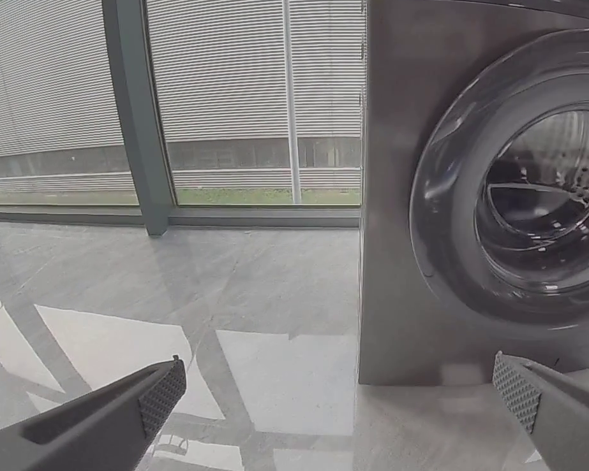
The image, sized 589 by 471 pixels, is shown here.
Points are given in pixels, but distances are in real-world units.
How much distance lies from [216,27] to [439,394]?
1263 mm

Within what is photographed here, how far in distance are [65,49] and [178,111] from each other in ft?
1.90

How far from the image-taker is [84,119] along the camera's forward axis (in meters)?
1.24

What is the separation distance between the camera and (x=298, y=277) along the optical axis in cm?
103.3

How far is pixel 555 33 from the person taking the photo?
0.878 feet

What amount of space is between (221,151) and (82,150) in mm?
676

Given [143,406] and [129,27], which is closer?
[143,406]

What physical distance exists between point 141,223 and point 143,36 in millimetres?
759

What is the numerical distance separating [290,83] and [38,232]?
1.37 meters

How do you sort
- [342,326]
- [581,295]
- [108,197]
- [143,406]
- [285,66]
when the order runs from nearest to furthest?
[143,406]
[581,295]
[342,326]
[285,66]
[108,197]

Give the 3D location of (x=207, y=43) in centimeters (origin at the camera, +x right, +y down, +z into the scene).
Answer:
(-32.0, -66.5, 103.2)

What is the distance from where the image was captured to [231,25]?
3.244 feet

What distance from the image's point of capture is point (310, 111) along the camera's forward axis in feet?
3.66

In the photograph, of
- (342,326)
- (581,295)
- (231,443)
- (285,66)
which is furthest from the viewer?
(285,66)

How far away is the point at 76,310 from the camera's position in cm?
94.2

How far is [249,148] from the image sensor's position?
1.23 m

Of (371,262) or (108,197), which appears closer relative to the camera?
(371,262)

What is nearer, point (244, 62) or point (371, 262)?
point (371, 262)

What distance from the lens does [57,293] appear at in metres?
1.02

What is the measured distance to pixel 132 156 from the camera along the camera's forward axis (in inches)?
44.76

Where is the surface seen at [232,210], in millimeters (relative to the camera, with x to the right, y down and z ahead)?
(-252, -98, 1339)

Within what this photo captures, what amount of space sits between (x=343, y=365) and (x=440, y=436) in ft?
0.86

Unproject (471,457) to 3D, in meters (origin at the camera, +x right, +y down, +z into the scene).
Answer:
(0.317, 0.431, 0.509)
